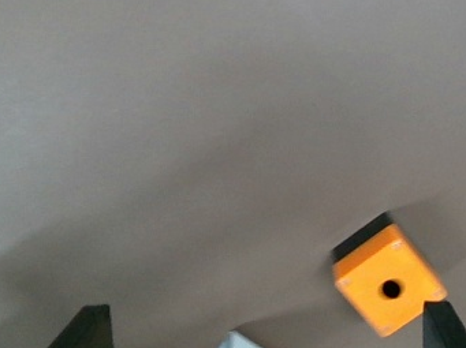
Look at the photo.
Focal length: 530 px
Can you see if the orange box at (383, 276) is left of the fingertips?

no

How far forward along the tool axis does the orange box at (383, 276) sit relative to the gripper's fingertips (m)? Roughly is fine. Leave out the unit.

0.31

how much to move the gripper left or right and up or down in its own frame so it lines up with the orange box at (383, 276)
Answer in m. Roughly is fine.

right 0.09 and down 0.12

